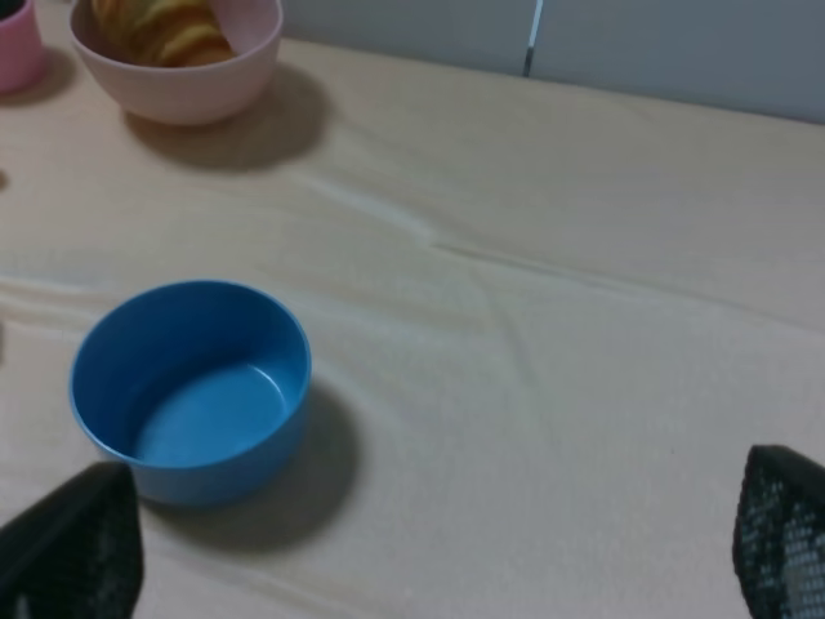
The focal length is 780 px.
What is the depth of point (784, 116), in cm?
66.9
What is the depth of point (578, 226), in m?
0.558
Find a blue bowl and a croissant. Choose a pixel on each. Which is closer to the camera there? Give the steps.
Blue bowl: pixel (190, 379), depth ~ 44.7 cm
Croissant: pixel (159, 32), depth ~ 55.0 cm
Compare the depths: 44.7 < 55.0
Answer: blue bowl
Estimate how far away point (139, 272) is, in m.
0.497
